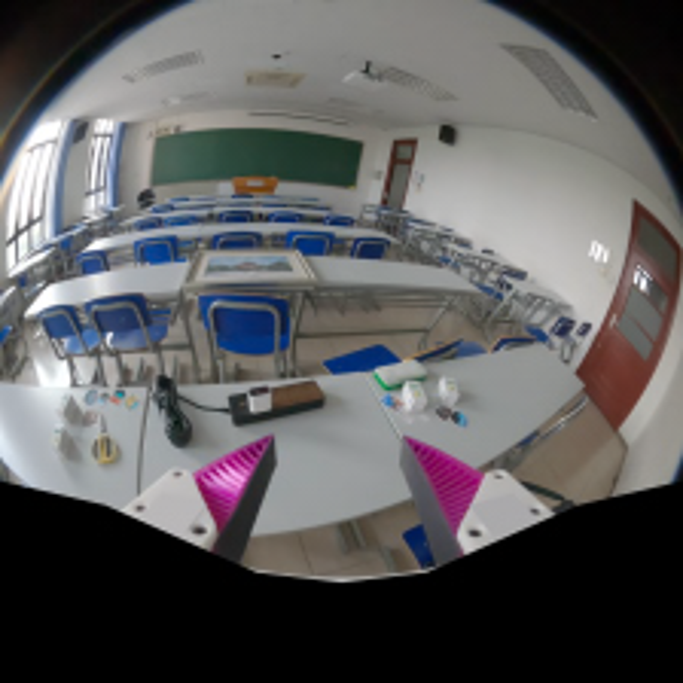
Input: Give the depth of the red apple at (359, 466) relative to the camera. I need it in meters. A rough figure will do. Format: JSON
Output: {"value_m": null}
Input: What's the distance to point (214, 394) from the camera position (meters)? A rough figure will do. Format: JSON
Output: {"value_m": 0.60}
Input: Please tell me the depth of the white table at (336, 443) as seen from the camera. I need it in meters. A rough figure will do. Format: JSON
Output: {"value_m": 0.56}
